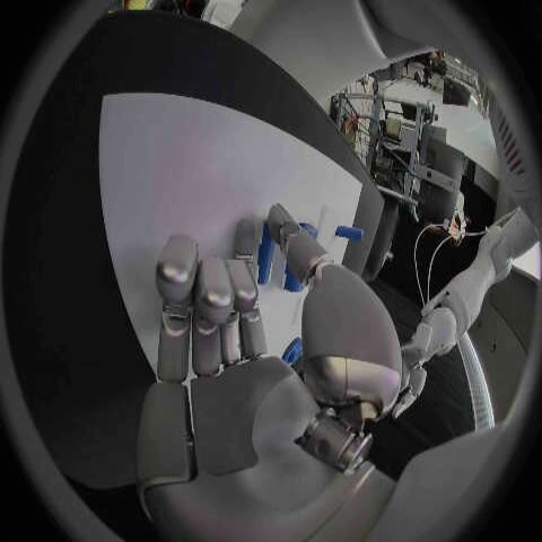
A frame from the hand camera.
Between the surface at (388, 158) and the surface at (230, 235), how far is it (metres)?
1.494 metres
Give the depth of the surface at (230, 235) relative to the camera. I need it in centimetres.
12.1 centimetres
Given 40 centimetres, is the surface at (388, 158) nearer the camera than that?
no
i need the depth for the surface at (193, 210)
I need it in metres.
0.094 metres
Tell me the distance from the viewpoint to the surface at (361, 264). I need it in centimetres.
56.0 centimetres
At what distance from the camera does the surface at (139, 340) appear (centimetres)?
9.4 centimetres
